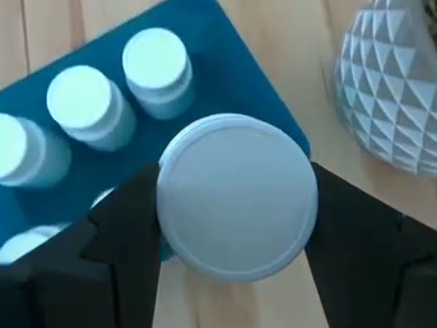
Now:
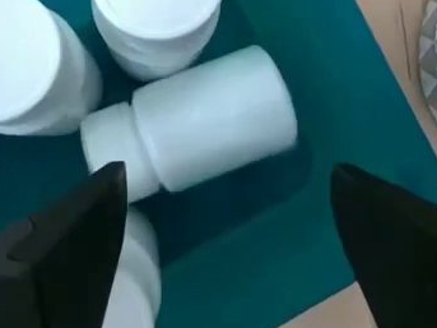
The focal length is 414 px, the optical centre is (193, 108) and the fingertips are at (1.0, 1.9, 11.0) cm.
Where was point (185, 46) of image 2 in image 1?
[171, 92]
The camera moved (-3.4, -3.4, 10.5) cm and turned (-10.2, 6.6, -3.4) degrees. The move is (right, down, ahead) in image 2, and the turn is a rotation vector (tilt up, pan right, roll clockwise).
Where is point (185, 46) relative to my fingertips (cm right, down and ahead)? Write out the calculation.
In image 1: (171, 92)
Lens distortion: small
Corrected for the turn = (171, 92) rotated by (10.2, -6.6, 3.4) degrees = (125, 13)
Shift in x = 125 - 185 = -60 px
Pixels from centre = 125 - 193 = -68 px
Depth = (focal length × move right - pixels from centre × move ahead) / shift = (414 × (-3.4) - (-68) × 10.5) / (-60) = (-1407.6 - (-714)) / (-60) = -693.6 / (-60) = 11.6 cm
Right of the camera = (x - centre x) × depth / focal length = (185 - 193) × 11.6 / 414 = -0.2 cm
Down from the camera = (y - centre y) × depth / focal length = (46 - 108) × 11.6 / 414 = -1.7 cm
Offset = (right, down, depth) - fingertips = (-0.2, -1.7, 11.6) - (1.0, 1.9, 11.0) = (-1.2, -3.6, 0.6) cm
Would the fingertips close on that exact spot? no
